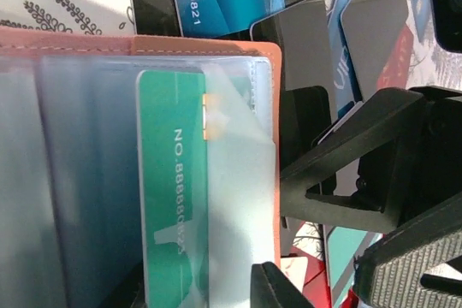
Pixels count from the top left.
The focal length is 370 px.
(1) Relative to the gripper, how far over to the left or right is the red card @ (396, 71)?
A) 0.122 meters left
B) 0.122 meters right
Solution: B
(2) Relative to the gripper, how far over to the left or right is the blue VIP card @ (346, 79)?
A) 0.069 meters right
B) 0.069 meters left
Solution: A
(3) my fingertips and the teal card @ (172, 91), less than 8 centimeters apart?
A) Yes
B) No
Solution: A
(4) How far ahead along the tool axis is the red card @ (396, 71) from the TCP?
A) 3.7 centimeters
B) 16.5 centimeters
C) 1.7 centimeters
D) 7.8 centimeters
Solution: B
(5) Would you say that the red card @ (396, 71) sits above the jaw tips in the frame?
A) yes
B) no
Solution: A
